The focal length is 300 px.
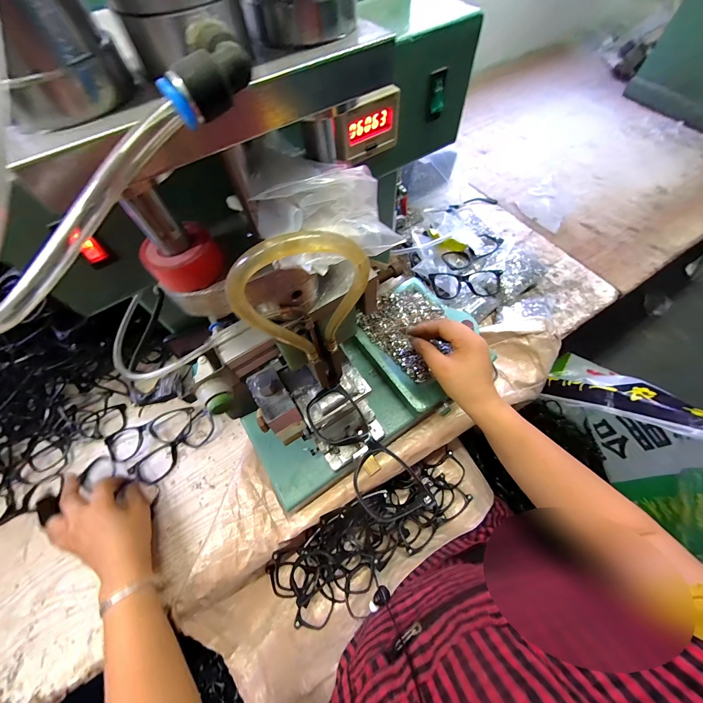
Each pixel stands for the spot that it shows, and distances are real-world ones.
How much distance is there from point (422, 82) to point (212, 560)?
540mm

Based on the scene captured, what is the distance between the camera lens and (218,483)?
44.5 centimetres

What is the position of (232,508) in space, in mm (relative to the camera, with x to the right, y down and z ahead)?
(-162, 215, 409)

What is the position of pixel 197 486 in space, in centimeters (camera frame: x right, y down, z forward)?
(-23.0, 20.1, 44.5)

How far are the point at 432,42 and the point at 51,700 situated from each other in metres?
0.73

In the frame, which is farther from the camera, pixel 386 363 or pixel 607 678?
pixel 386 363

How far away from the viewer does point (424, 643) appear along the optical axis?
244mm

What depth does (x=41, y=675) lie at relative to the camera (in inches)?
13.89

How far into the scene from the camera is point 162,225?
0.438 ft

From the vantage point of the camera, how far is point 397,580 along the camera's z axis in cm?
40.9

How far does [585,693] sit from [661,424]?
375 mm

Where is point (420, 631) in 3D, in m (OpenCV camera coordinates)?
(0.059, 0.240, 0.256)

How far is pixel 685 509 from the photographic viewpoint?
459 millimetres

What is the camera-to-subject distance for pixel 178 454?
466mm

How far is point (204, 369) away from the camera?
22.5 centimetres

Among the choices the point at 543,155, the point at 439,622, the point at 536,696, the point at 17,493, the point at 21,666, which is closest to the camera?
the point at 536,696

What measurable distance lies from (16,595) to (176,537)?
0.20m

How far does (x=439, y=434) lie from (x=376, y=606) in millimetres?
225

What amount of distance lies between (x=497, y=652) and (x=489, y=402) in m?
0.21

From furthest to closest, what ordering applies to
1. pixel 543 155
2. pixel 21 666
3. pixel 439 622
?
pixel 543 155
pixel 21 666
pixel 439 622

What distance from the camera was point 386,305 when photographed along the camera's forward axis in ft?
1.57

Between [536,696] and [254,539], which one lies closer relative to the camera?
[536,696]
